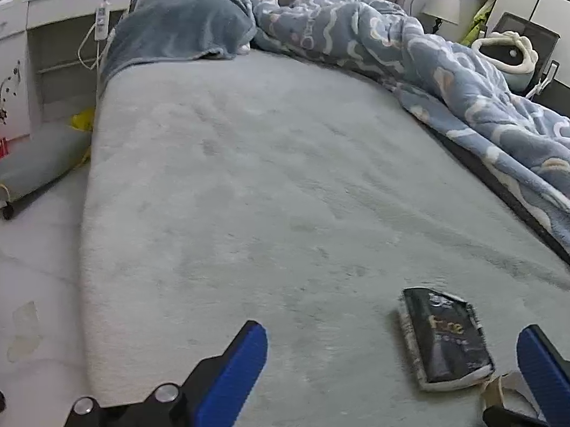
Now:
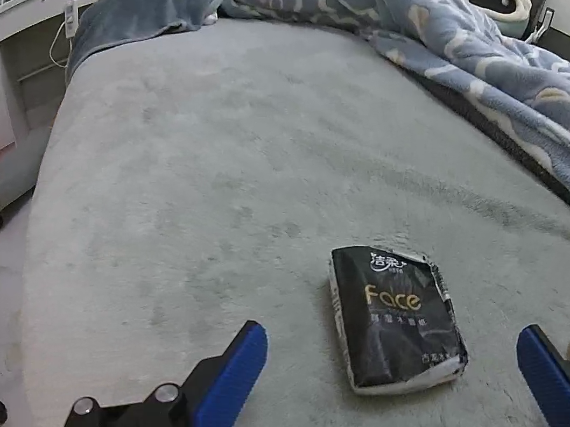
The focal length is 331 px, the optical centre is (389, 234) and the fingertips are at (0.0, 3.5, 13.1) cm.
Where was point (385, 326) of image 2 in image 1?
[444, 343]
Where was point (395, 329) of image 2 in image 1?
[450, 345]
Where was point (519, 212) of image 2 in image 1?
[525, 265]
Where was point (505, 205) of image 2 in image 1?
[515, 260]
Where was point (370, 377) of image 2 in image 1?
[437, 376]
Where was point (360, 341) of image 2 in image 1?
[429, 353]
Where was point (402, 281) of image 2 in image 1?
[451, 314]
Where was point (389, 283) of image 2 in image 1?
[444, 314]
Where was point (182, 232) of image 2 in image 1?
[252, 261]
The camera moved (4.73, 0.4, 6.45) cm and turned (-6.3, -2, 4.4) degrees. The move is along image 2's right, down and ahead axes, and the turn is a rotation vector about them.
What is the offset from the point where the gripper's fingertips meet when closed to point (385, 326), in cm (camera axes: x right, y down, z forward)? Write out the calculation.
In image 1: (444, 343)
Lens distortion: small
Without the rotation = (444, 343) rotated by (6.3, 2, -4.4) degrees = (461, 300)
Shift in x = 461 - 385 = 76 px
Pixels from centre = 461 - 389 = 72 px
Depth = (focal length * move right - pixels from centre * move ahead) / shift = (331 * 4.73 - 72 * 6.45) / 76 = (1565.63 - 464.4) / 76 = 1101.23 / 76 = 14.5 cm
Right of the camera = (x - centre x) * depth / focal length = (385 - 389) * 14.5 / 331 = -0.2 cm
Down from the camera = (y - centre y) * depth / focal length = (326 - 234) * 14.5 / 331 = 4.0 cm
From the fingertips = (right, down, depth) - fingertips = (-0.2, 4.0, 14.5) - (0.0, 3.5, 13.1) = (-0.2, 0.5, 1.4) cm
Between the fingers? maybe
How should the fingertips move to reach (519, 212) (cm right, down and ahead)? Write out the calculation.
In image 1: (525, 265)
Lens distortion: too large to triangulate
Depth: about 25.7 cm
Right of the camera: about 10.7 cm
Down from the camera: about -1.9 cm
From the fingertips = (right, down, depth) - fingertips = (10.7, -1.9, 25.7) - (0.0, 3.5, 13.1) = (10.7, -5.4, 12.6) cm
Between the fingers? no
